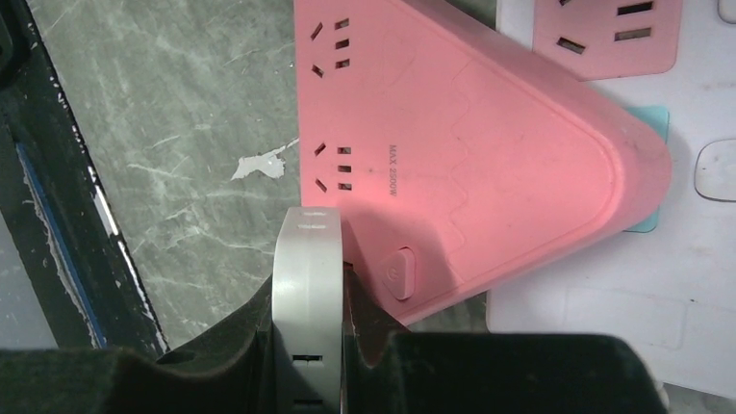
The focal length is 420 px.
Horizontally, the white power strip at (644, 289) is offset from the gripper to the right.
